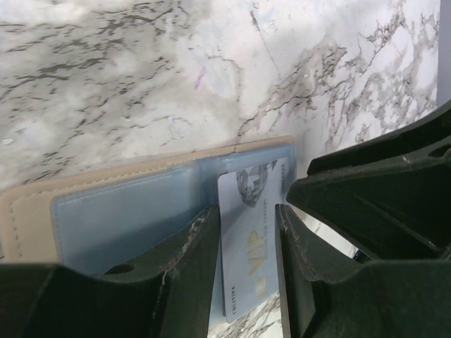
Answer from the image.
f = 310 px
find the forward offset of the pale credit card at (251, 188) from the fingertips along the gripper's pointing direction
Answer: ~22 mm
